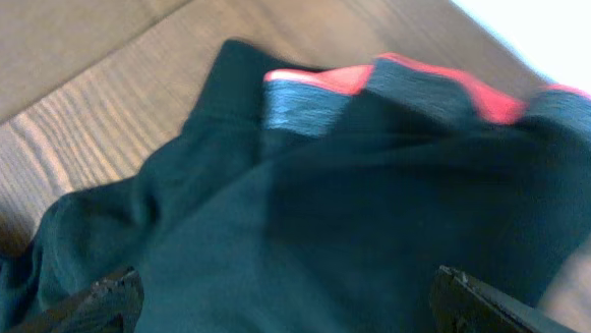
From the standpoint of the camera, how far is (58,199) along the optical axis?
0.225 metres

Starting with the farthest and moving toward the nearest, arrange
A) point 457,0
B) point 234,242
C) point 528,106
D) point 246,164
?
1. point 457,0
2. point 528,106
3. point 246,164
4. point 234,242

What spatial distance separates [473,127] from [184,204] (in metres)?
0.203

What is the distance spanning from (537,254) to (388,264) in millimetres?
98

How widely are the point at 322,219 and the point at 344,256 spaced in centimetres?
2.6

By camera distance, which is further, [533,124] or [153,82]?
[153,82]

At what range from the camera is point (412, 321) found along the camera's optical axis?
0.197m

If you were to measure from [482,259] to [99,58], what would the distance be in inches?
12.29

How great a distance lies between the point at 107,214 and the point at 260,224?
10.1 centimetres

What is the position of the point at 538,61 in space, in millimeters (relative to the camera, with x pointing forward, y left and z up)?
(279, -204, 88)

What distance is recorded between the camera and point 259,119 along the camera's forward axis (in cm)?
23.5

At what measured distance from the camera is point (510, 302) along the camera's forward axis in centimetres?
6.9

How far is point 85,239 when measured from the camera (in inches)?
7.95

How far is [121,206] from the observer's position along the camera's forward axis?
217 mm

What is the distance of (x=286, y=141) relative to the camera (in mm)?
228

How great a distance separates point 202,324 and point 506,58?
12.12 inches

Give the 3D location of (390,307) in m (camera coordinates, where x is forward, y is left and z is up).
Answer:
(0.198, -0.057, -0.084)

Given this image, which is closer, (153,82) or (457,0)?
(153,82)

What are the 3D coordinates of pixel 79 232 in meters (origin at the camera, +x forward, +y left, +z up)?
(0.203, 0.136, -0.042)

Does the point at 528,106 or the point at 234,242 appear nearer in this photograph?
the point at 234,242

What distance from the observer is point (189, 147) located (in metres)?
0.222

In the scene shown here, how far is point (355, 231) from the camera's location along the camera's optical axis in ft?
0.688

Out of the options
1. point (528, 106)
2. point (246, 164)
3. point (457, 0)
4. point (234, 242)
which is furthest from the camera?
point (457, 0)
